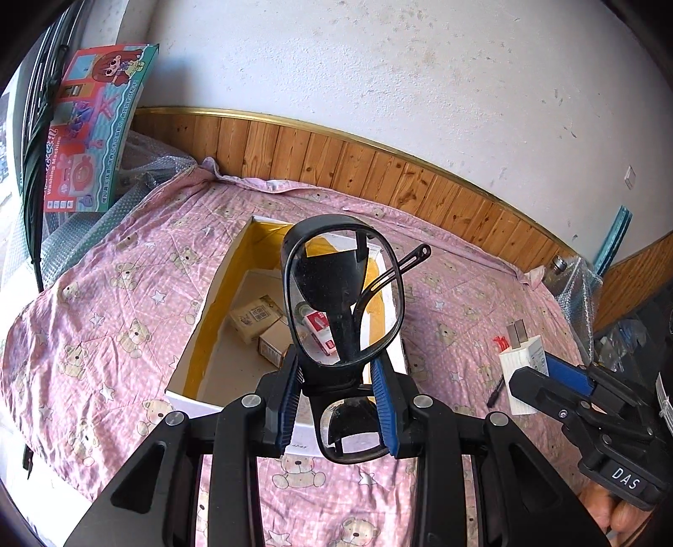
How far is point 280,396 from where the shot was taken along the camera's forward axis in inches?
3.28

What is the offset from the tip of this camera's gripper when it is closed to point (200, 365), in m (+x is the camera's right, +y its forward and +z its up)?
(-0.160, 0.134, -0.060)

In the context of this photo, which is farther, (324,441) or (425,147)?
(425,147)

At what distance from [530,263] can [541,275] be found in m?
0.079

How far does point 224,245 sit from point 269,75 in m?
0.485

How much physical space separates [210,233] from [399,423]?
0.528 m

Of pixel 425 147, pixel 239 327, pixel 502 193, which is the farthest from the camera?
pixel 502 193

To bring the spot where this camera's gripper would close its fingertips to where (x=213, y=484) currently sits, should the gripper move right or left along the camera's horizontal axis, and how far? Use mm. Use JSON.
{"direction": "left", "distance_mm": 30}

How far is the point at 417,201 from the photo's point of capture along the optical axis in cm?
72.9

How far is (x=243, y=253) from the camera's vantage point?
39.9cm

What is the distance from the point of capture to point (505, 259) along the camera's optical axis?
828 millimetres

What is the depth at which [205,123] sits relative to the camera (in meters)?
0.588

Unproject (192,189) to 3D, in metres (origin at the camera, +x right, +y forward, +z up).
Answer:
(-0.384, 0.581, 0.256)

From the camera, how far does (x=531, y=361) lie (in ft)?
0.366

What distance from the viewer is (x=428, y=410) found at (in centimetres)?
7.4

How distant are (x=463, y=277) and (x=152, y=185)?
2.978 ft

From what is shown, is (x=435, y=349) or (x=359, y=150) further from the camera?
(x=359, y=150)

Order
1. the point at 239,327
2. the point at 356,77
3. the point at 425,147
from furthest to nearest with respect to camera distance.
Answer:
the point at 425,147 > the point at 356,77 > the point at 239,327

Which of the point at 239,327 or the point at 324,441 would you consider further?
the point at 239,327

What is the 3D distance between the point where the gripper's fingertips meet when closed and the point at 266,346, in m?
0.222

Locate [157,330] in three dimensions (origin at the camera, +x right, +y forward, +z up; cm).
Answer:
(-27.3, 32.2, -6.8)

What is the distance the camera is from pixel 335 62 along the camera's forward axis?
0.485 m

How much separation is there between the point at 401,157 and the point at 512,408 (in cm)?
68.9

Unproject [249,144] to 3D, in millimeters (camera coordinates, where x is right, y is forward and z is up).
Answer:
(-251, 640, 406)

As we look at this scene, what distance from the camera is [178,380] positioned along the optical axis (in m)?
0.193

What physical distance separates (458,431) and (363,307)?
0.205 ft

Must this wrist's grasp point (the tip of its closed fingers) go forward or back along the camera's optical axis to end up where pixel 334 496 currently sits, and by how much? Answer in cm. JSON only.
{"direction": "forward", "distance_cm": 10.2}
